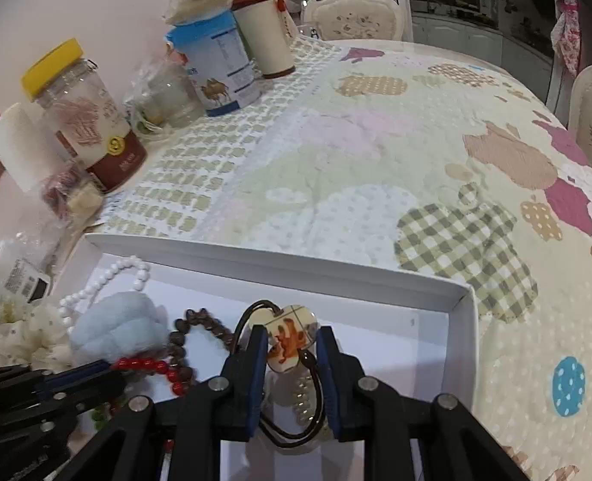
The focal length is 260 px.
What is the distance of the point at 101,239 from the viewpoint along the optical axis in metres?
0.216

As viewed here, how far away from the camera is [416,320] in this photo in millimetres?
134

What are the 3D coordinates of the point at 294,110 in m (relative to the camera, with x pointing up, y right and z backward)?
(0.175, -0.001, -0.322)

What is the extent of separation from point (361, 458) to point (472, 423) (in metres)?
0.075

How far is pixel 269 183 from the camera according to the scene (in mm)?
236

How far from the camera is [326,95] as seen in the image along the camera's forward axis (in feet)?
1.111

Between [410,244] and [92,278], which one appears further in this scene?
[92,278]

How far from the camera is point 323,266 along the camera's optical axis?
138 mm

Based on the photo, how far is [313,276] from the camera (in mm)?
148

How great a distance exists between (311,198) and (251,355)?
0.478 ft

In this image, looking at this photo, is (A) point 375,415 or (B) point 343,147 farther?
(B) point 343,147

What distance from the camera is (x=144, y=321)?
141 mm

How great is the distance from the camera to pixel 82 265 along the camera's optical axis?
21.5 centimetres

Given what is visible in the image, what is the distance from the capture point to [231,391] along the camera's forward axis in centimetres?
7.2

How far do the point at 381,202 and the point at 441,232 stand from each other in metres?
0.052

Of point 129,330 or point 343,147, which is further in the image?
point 343,147

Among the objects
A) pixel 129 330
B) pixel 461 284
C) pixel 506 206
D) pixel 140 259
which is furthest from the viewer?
pixel 140 259

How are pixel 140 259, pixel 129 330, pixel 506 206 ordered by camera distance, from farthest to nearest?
1. pixel 140 259
2. pixel 506 206
3. pixel 129 330

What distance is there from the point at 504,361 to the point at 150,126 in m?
0.590

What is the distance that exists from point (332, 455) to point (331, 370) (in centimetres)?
6.3

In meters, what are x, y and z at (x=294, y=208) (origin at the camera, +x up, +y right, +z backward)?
(0.026, -0.001, -0.209)

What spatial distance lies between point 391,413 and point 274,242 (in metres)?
0.148

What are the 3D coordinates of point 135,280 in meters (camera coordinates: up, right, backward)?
(-0.032, -0.140, -0.197)
